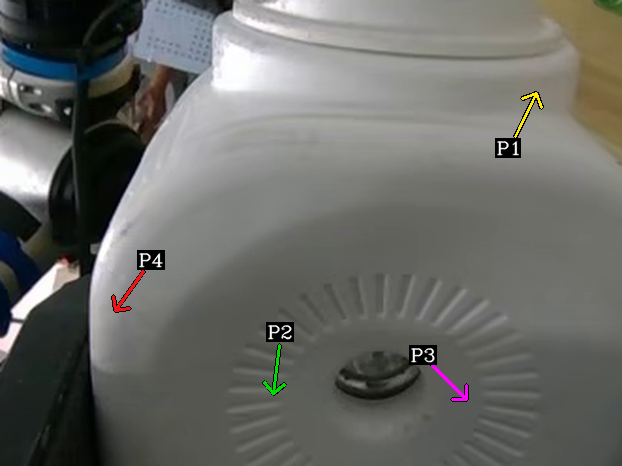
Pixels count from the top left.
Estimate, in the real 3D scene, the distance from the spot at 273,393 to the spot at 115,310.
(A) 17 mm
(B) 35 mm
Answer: (A) 17 mm
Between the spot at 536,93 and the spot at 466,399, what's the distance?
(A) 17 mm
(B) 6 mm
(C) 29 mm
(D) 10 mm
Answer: (C) 29 mm
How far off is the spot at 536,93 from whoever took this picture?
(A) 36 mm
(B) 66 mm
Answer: (B) 66 mm
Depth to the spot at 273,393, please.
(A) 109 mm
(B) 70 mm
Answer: (B) 70 mm
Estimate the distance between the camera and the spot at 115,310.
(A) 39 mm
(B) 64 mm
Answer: (B) 64 mm
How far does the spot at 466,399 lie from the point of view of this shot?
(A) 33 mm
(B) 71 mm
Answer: (B) 71 mm
